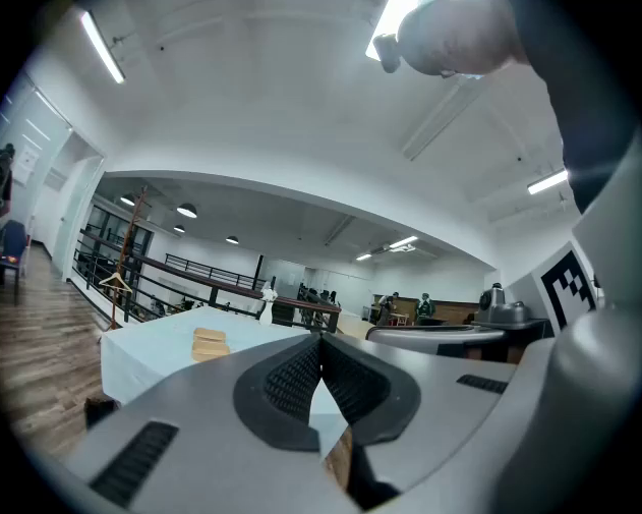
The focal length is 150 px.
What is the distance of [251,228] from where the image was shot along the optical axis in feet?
19.569

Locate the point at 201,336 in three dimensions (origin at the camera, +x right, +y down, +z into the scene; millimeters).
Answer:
(-619, 413, 626)

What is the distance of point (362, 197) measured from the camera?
1.733 meters

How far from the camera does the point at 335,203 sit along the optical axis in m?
1.691

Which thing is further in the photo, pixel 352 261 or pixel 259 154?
pixel 352 261

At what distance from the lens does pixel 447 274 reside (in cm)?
360.7

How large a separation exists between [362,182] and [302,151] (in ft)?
2.797

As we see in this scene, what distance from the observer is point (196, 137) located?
1485 millimetres

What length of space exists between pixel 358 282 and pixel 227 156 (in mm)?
6139

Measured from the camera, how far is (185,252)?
5608 millimetres

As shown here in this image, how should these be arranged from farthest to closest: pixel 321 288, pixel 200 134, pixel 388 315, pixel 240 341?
pixel 321 288 → pixel 388 315 → pixel 200 134 → pixel 240 341

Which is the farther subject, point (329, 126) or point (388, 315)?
point (388, 315)

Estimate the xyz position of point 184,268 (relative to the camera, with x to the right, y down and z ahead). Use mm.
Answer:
(-6035, 480, 5473)

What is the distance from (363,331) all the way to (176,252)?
812.1 centimetres

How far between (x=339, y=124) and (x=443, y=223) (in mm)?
2134

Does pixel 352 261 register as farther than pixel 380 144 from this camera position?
Yes

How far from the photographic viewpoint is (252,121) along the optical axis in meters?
1.650

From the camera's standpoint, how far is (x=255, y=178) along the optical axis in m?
1.525

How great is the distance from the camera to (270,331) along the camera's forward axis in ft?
3.527

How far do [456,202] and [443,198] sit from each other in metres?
0.380

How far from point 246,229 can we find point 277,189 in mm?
5027

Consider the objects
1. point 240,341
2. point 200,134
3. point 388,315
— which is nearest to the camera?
point 240,341

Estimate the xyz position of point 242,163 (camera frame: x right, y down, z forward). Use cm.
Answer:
(-91.7, -110.6, 153.1)
